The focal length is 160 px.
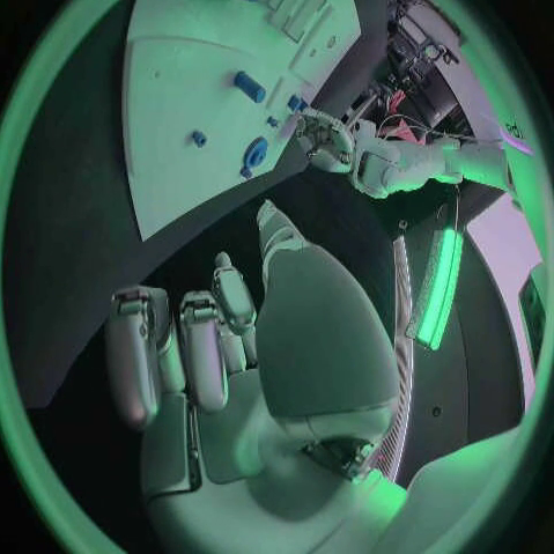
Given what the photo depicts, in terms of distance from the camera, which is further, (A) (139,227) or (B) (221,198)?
(B) (221,198)

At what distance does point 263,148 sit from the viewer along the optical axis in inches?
10.87

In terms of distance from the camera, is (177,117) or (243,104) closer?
(177,117)

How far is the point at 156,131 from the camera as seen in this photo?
0.094 m

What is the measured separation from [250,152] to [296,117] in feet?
0.480

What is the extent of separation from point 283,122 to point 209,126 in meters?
0.200

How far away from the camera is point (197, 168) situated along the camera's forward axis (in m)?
0.186

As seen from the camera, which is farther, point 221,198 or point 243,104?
point 221,198

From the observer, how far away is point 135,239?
0.178 meters

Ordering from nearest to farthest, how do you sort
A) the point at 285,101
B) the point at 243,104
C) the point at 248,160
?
the point at 243,104 → the point at 285,101 → the point at 248,160

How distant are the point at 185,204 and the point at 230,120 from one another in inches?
5.12

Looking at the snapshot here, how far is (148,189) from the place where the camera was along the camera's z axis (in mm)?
135

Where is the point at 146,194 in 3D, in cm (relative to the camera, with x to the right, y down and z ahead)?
(-15.6, -7.9, 13.7)

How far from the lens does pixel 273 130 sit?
0.891ft

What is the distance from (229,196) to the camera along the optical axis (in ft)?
1.161

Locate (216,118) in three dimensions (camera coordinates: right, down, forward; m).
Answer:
(-0.071, -0.153, 0.143)

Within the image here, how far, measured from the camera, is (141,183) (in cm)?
12.0

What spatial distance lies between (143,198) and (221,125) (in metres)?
0.123

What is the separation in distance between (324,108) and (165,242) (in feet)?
1.627

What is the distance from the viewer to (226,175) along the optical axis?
268 millimetres

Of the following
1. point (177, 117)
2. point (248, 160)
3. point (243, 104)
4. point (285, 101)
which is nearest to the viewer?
point (177, 117)

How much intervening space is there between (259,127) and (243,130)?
4.5 centimetres

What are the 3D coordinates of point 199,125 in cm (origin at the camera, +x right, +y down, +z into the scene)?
(-8.6, -13.7, 13.1)
